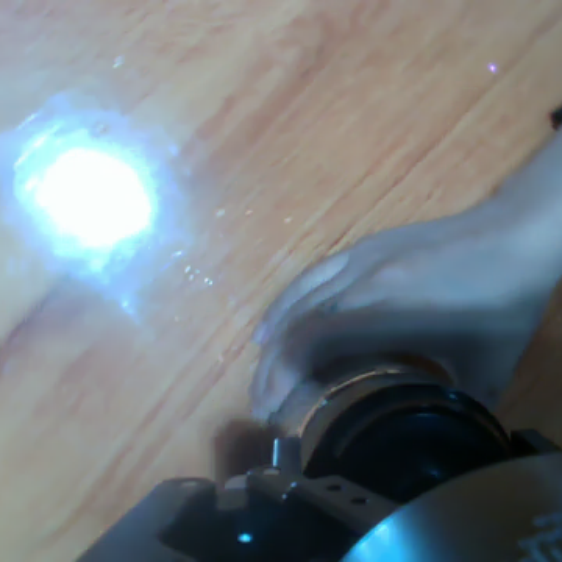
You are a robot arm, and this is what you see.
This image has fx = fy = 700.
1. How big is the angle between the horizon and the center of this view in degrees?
approximately 83 deg
